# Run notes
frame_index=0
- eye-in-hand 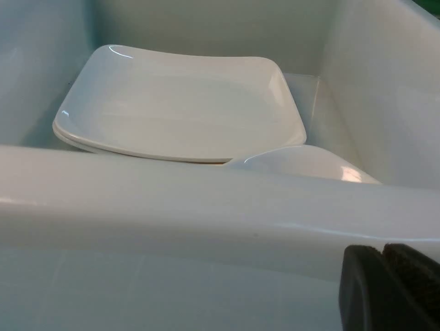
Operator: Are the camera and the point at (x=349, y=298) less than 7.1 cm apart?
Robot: No
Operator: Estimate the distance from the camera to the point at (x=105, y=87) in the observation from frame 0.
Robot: In camera coordinates, the point at (x=105, y=87) in the observation from frame 0 has a depth of 44.5 cm.
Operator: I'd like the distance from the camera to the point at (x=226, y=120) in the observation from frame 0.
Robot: Seen from the camera, the point at (x=226, y=120) in the observation from frame 0 lies at a depth of 42.8 cm.
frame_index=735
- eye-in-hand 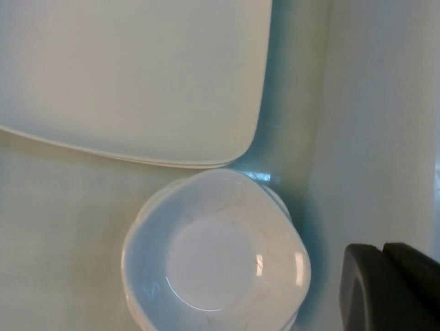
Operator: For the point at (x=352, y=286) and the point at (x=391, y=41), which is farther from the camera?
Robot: Of the point at (x=352, y=286) and the point at (x=391, y=41), the one with the larger depth is the point at (x=391, y=41).
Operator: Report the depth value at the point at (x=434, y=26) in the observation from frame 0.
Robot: Measured from the camera, the point at (x=434, y=26) in the observation from frame 0 is 33.1 cm away.
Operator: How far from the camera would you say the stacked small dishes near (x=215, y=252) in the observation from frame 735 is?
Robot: The stacked small dishes near (x=215, y=252) in the observation from frame 735 lies at roughly 32.6 cm from the camera.
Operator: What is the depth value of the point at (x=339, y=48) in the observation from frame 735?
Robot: The distance from the camera to the point at (x=339, y=48) in the observation from frame 735 comes out to 38.2 cm.
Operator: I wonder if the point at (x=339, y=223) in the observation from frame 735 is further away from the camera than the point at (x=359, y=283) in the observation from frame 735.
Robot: Yes
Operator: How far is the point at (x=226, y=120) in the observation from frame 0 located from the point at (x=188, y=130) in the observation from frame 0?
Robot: The distance separating the point at (x=226, y=120) in the observation from frame 0 and the point at (x=188, y=130) in the observation from frame 0 is roughly 4.5 cm.
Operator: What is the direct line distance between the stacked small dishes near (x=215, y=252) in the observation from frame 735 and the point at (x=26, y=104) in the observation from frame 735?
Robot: The real-world distance between the stacked small dishes near (x=215, y=252) in the observation from frame 735 and the point at (x=26, y=104) in the observation from frame 735 is approximately 18.5 cm.
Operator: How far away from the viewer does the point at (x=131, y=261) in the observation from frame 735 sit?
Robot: The range from the camera to the point at (x=131, y=261) in the observation from frame 735 is 28.9 cm.
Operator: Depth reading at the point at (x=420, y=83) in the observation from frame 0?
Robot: The distance between the lens and the point at (x=420, y=83) in the observation from frame 0 is 32.7 cm.
